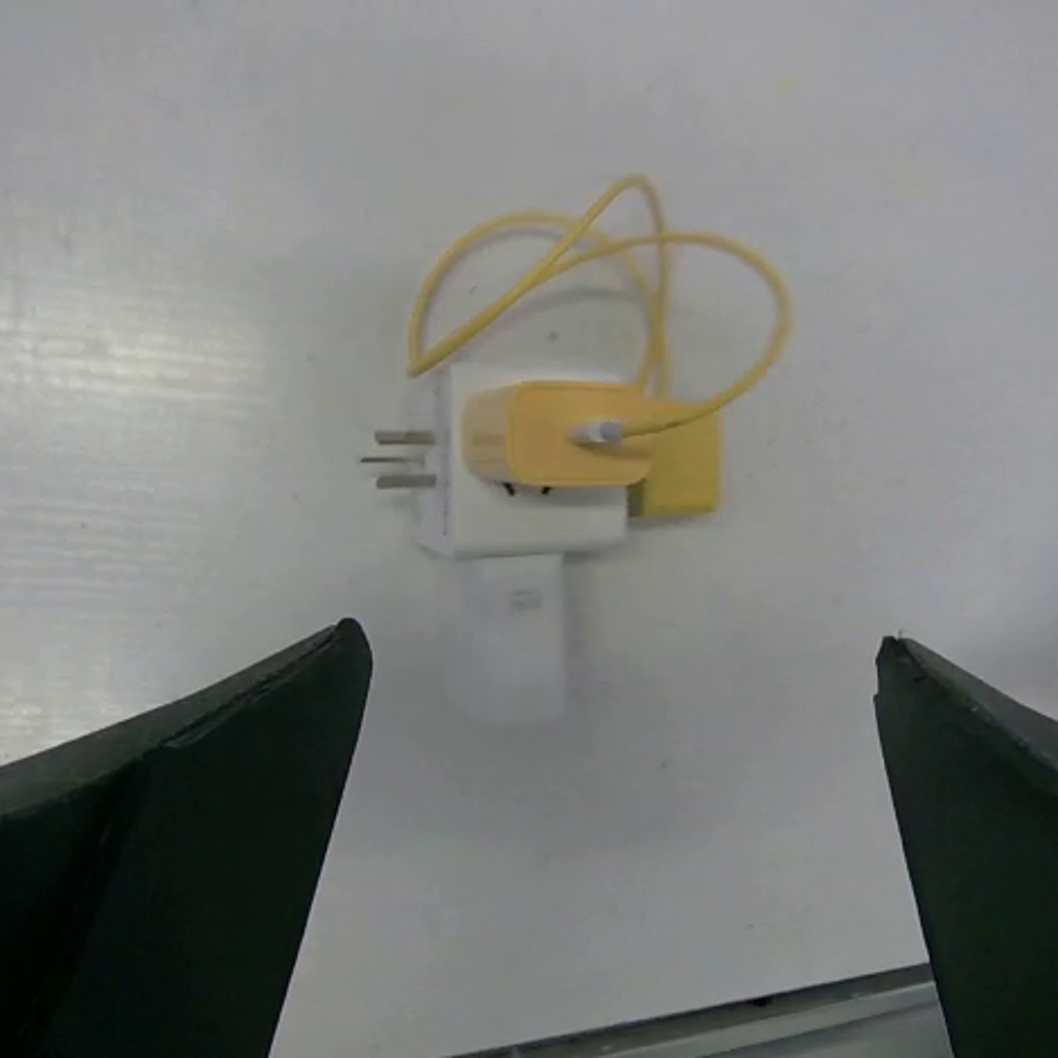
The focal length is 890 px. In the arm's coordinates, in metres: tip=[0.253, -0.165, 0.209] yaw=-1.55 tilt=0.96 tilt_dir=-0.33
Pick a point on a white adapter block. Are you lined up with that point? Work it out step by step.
White adapter block: at (474, 517)
Spot straight below the gripper: (408, 589)
Error right in the image ≈ 0.008 m
Error up in the image ≈ 0.026 m
Image right, in the arm's axes = (cos(yaw), sin(yaw)) = (cos(-1.55), sin(-1.55)) = (0.021, -1.000)
Image up, in the arm's axes = (-sin(yaw), cos(yaw)) = (1.000, 0.021)
Move = error right × image right + error up × image up = 0.008 × (0.021, -1.000) + 0.026 × (1.000, 0.021) = (0.026, -0.007) m
Goal = tip + move = (0.253, -0.165) + (0.026, -0.007) = (0.279, -0.172) m
Distance to move = √(0.026² + (-0.007)²) = 0.027 m
Lined up (within 0.02 m)? 0.027 ≥ 0.02, so no
